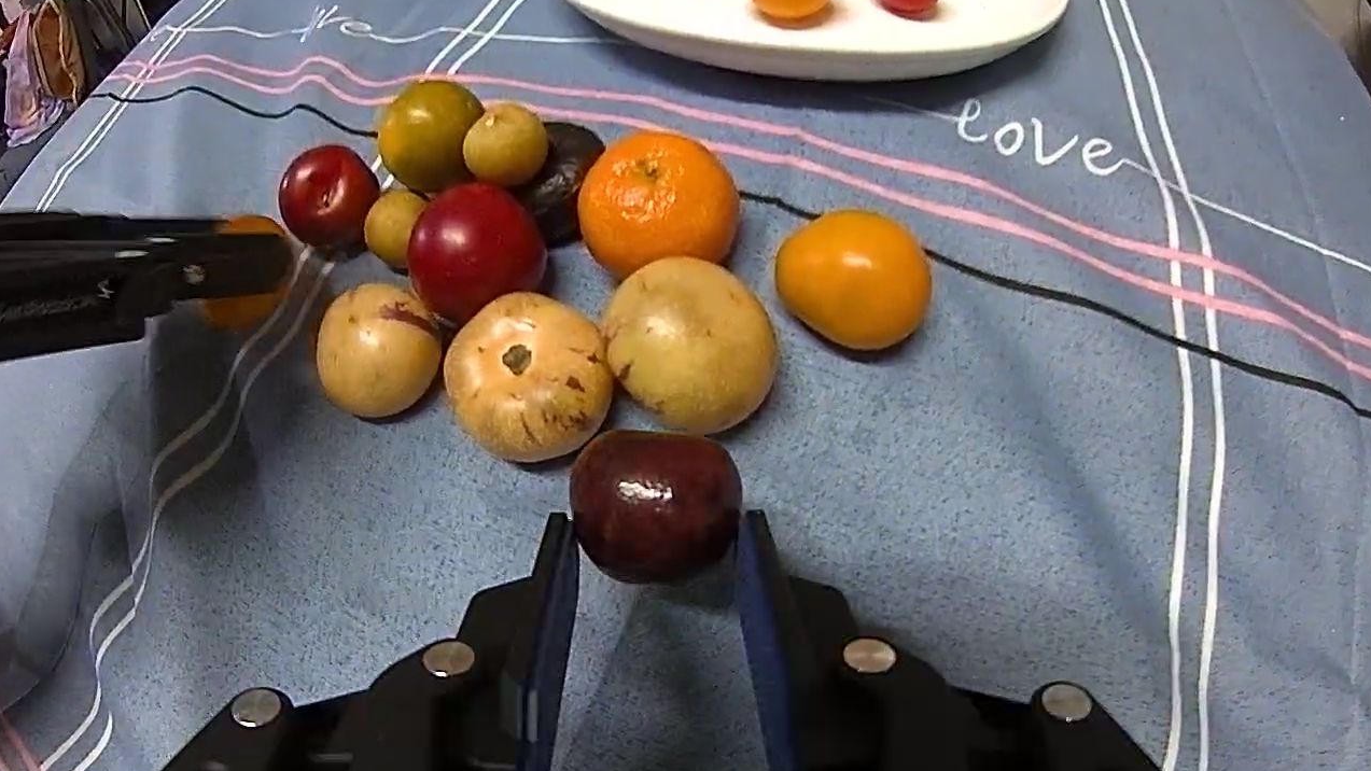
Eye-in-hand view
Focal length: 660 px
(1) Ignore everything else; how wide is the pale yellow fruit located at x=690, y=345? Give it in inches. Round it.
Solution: The pale yellow fruit located at x=690, y=345 has a width of 2in.
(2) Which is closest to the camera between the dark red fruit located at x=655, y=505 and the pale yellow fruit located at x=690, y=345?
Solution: The dark red fruit located at x=655, y=505 and the pale yellow fruit located at x=690, y=345 differ in depth, and the closer of them is the dark red fruit.
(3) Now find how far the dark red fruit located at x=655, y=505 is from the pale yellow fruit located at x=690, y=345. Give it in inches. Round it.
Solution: The segment joining the pale yellow fruit located at x=690, y=345 and the dark red fruit located at x=655, y=505 has a length of 2in.
